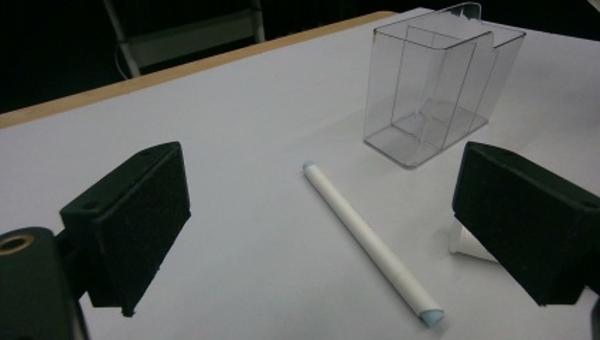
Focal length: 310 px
From where this photo was taken, how far away is the surface at <450, 264>?
A) 707 mm
B) 369 mm
C) 193 mm
D) 101 mm
Answer: C
What distance is the surface at <24, 71> from the camera at?
A) 1472 mm
B) 967 mm
Answer: A
farther from camera: the surface at <466, 186> or the surface at <186, 116>?
A) the surface at <466, 186>
B) the surface at <186, 116>
Answer: B
the camera and the surface at <556, 129> less than 700 mm apart?
A) Yes
B) No
Answer: A
Compute the norm of the vector from the surface at <186, 116> to the surface at <466, 186>.
A) 165 mm
B) 322 mm
C) 84 mm
Answer: B
Can you tell how far the surface at <229, 167> is from the camera?
A) 276 mm
B) 510 mm
C) 940 mm
Answer: A
